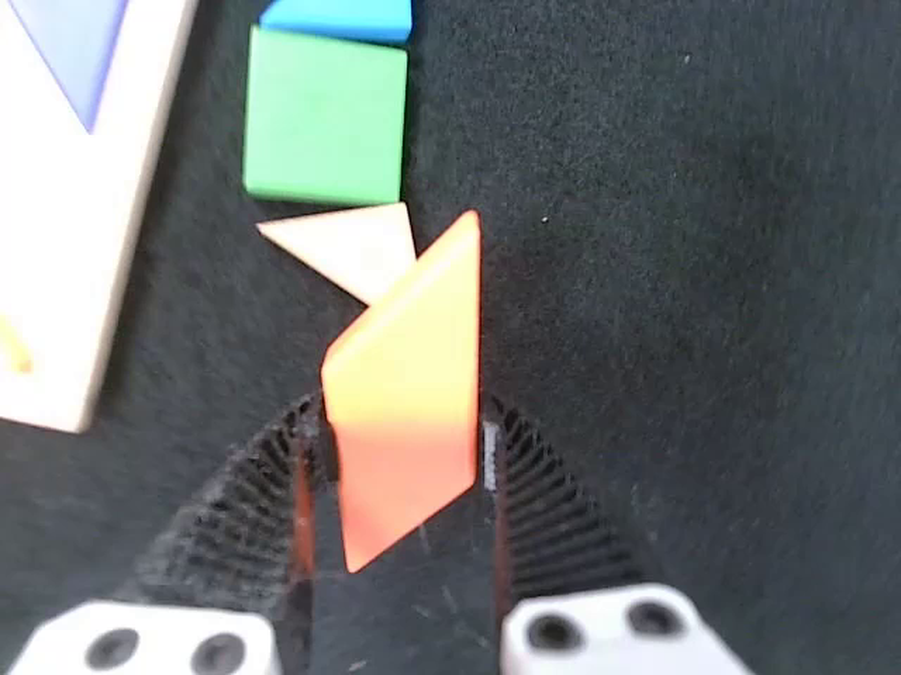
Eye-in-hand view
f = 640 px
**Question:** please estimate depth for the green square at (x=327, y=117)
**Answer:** From where the picture was taken, the green square at (x=327, y=117) is about 15.2 cm away.

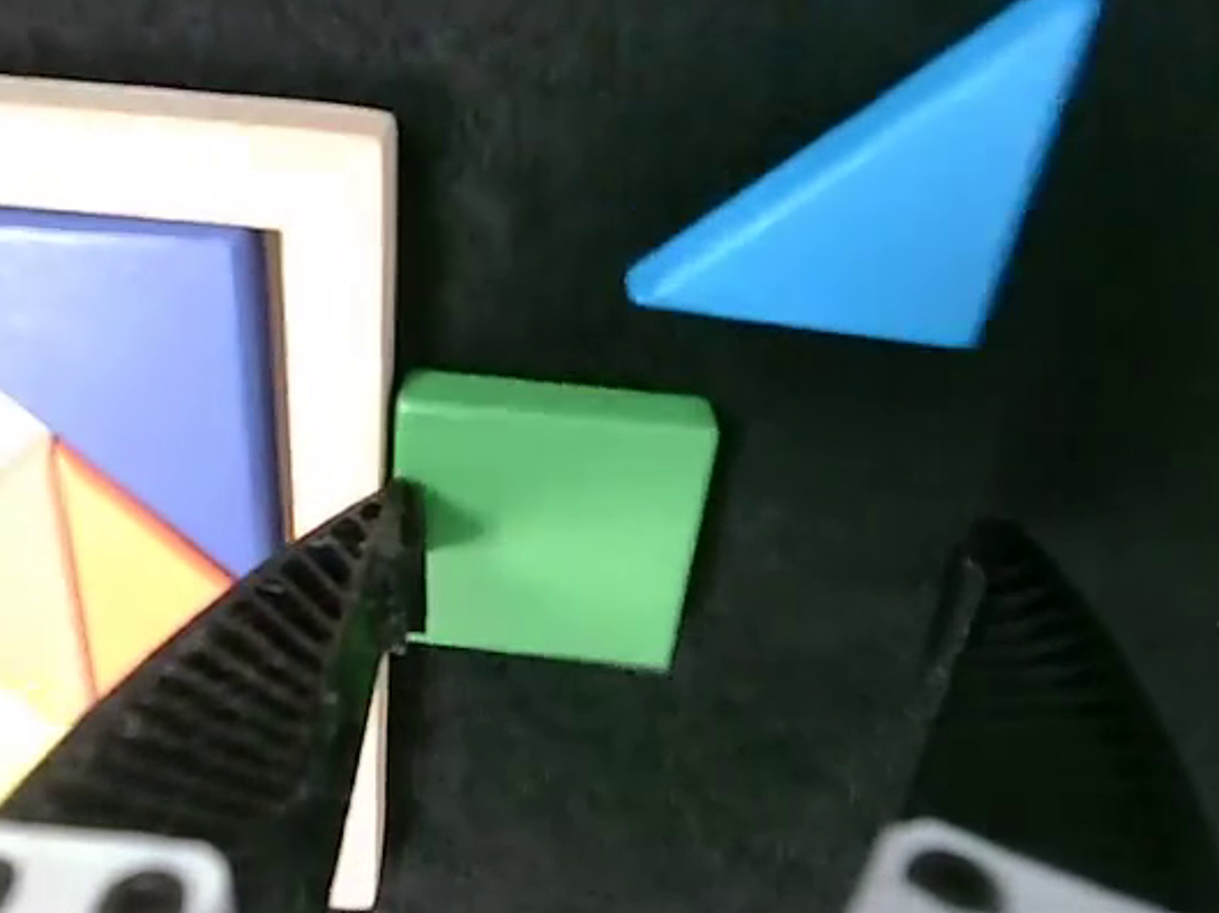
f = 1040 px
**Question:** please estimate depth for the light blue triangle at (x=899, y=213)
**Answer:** From where the picture was taken, the light blue triangle at (x=899, y=213) is about 9.8 cm away.

